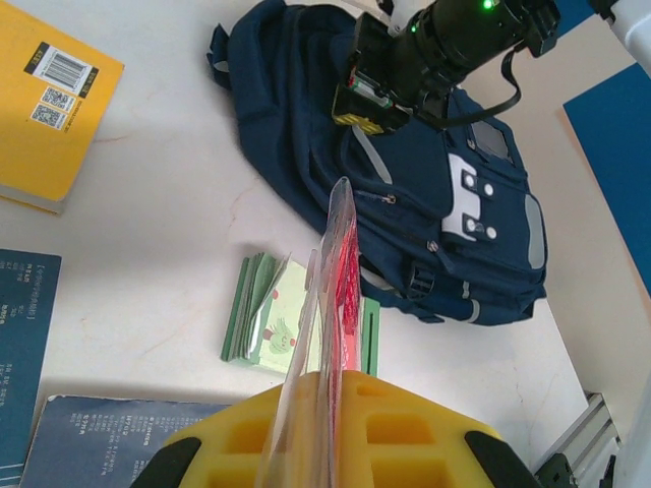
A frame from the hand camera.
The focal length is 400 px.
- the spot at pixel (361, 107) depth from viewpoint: 13 inches
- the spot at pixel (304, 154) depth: 14 inches
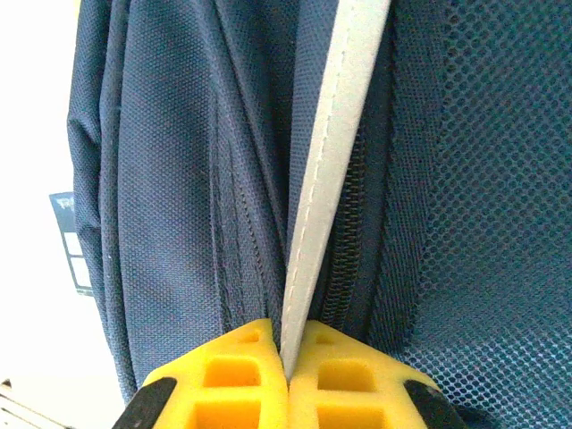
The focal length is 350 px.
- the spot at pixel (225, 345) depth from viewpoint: 3 inches
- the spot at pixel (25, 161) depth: 17 inches
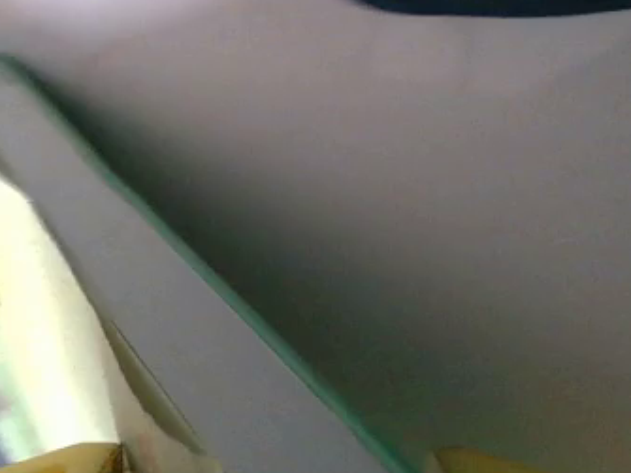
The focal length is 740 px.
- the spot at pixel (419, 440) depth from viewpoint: 4 inches
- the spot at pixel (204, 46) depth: 4 inches
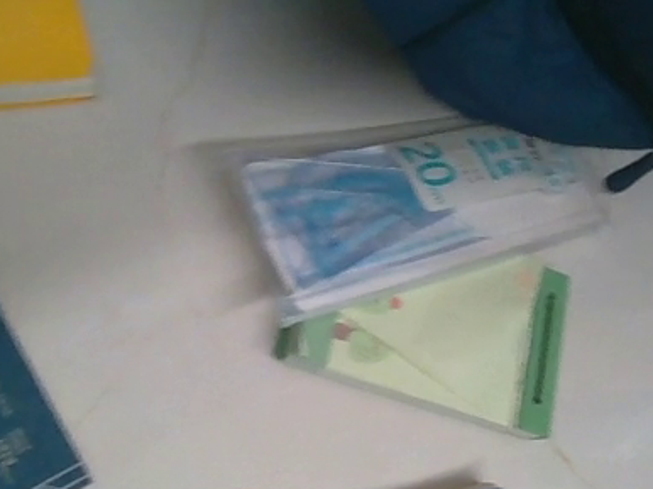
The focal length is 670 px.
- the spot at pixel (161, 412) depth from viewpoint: 11 inches
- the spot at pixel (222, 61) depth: 14 inches
